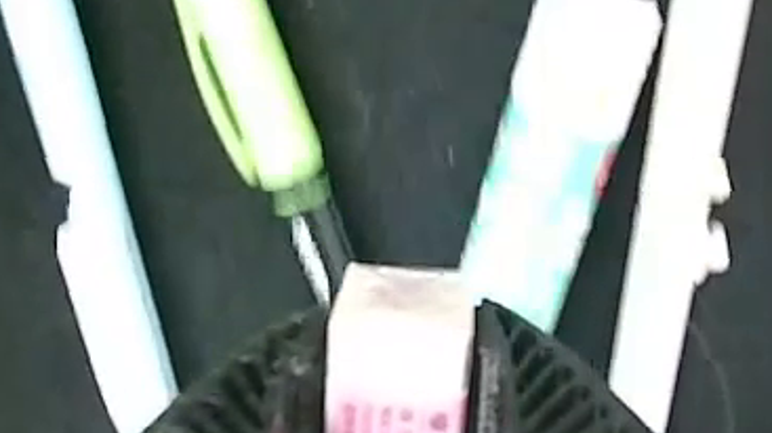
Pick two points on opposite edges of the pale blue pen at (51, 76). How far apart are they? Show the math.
Real size ≈ 1.3 cm
Opposite edges: (21, 85), (92, 66)
Size in pixels = √((92 − 21)² + (85 − 66)²) = 73 px
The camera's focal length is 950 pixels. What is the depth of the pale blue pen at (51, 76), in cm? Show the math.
Distance from the camera = focal length × real size ÷ size in pixels = 950 × 1.3 ÷ 73 = 16.9 cm
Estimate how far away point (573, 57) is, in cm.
16.6
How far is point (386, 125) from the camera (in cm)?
17.8
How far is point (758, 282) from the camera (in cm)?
19.1
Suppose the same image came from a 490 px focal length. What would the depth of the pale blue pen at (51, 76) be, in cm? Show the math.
Distance from the camera = focal length × real size ÷ size in pixels = 490 × 1.3 ÷ 73 = 8.7 cm
